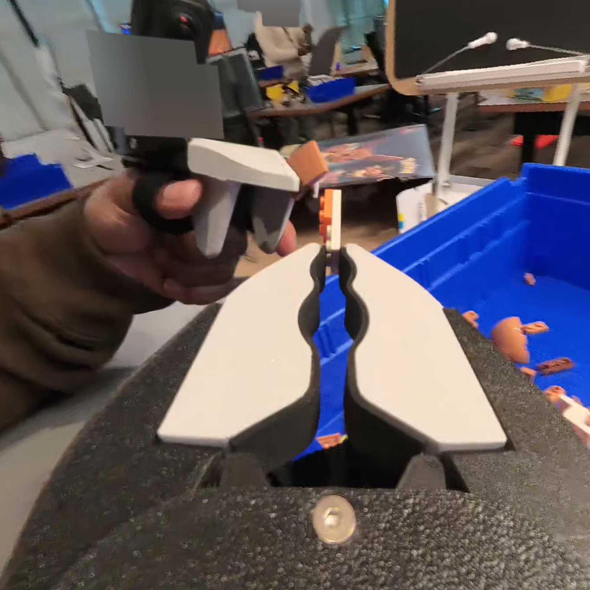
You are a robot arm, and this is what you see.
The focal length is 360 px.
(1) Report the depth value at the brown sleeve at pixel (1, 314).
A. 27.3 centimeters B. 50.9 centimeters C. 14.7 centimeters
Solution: A
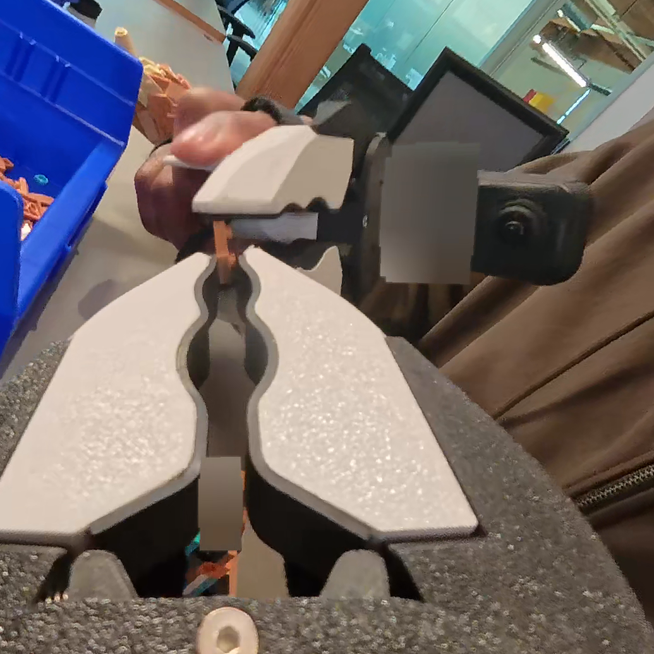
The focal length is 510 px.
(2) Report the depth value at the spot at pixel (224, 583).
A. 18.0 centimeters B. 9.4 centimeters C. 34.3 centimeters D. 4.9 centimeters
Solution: A
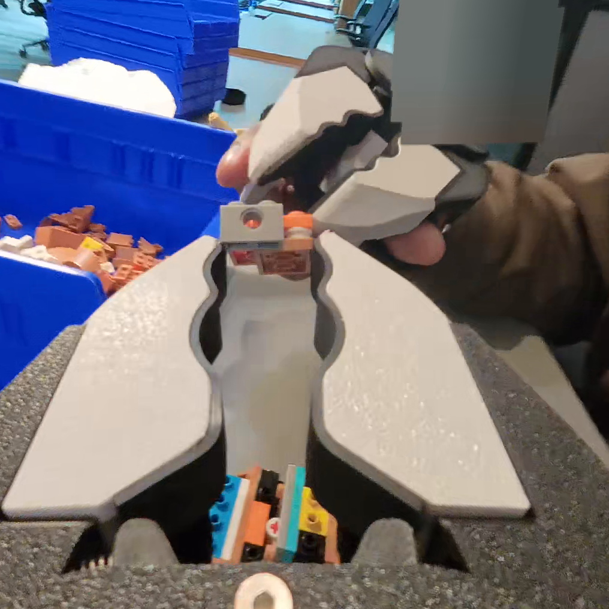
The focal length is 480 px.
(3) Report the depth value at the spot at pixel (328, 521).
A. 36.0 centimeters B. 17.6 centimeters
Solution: B
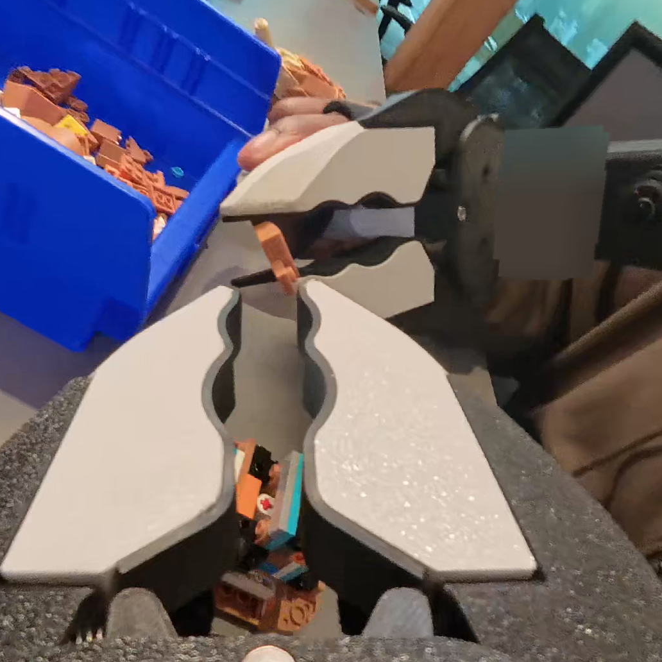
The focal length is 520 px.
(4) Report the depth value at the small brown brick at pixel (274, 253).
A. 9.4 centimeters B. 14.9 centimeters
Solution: B
